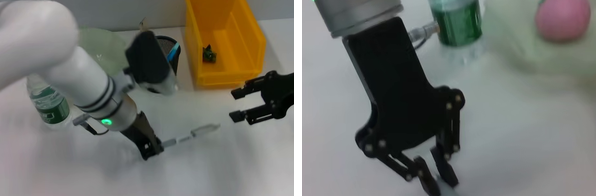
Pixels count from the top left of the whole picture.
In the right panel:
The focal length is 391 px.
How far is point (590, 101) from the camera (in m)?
0.41
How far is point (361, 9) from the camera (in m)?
0.24
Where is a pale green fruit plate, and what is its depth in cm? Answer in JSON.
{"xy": [564, 56], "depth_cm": 47.4}
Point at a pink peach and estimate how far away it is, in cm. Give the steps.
Pixel: (562, 13)
Opposite edges: (535, 19), (590, 10)
Apparent span = sqrt((590 - 535)^2 + (19 - 10)^2) = 56 px
Actual span ≈ 6.4 cm
Distance from the camera = focal length * actual span / apparent span = 391 * 6.4 / 56 = 44.7 cm
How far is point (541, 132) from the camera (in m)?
0.40
